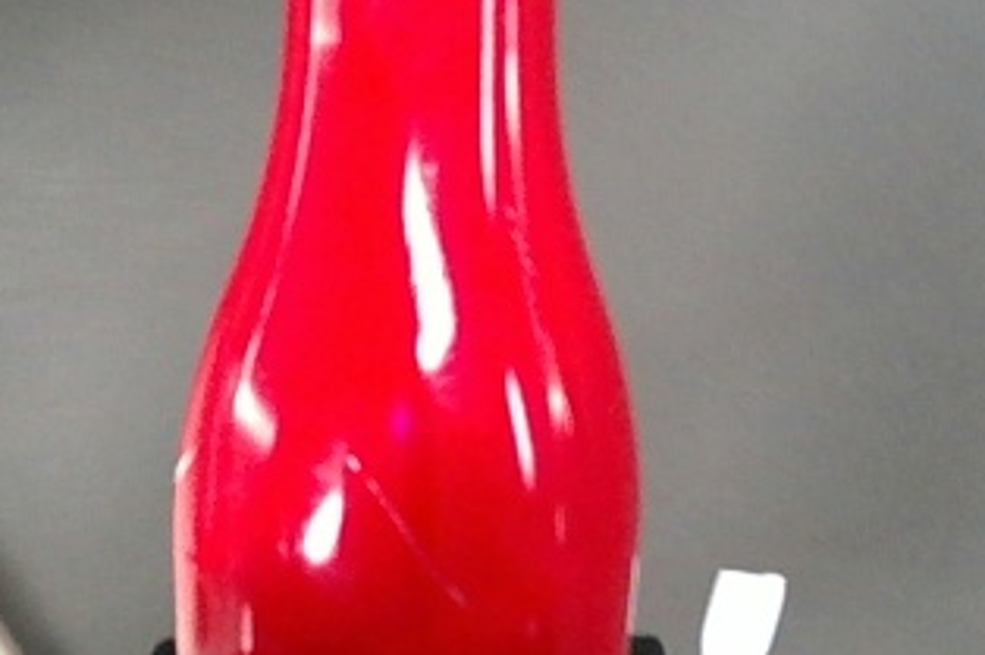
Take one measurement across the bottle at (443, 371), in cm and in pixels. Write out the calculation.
Physical size ≈ 3.9 cm
Edges: (199, 371), (622, 371)
Size in the image = 622 - 199 = 423 px
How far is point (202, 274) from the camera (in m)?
0.314
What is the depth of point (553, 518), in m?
0.105
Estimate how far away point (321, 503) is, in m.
0.102
